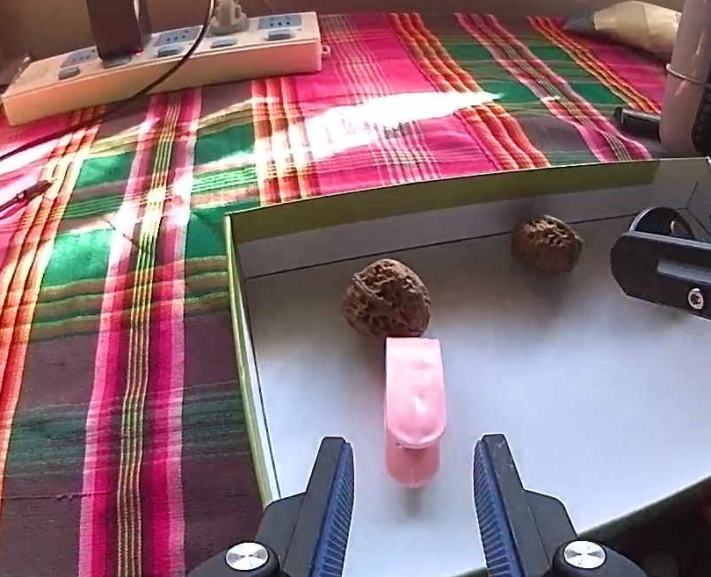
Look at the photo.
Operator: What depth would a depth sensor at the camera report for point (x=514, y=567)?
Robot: ~7 cm
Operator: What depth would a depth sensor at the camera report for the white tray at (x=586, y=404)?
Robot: ~18 cm
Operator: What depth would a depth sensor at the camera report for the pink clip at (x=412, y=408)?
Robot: ~15 cm
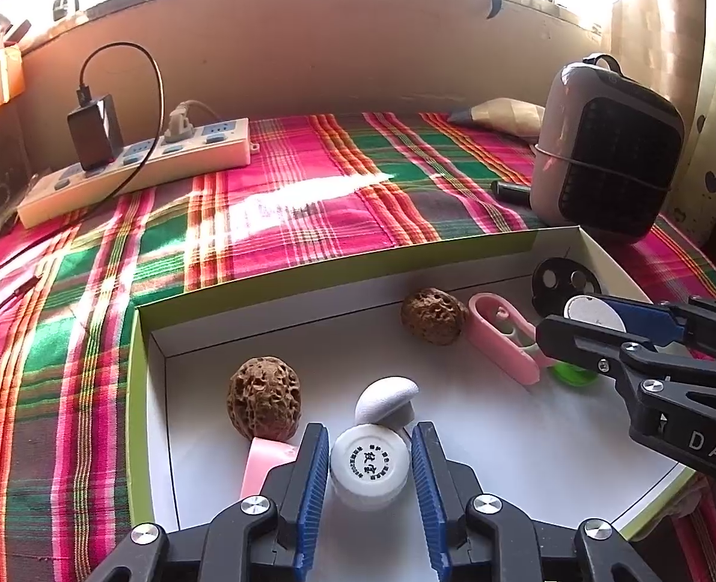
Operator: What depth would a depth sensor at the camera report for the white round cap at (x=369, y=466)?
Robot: ~11 cm
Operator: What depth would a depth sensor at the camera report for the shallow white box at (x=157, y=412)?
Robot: ~13 cm
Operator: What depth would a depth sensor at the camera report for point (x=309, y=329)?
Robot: ~17 cm
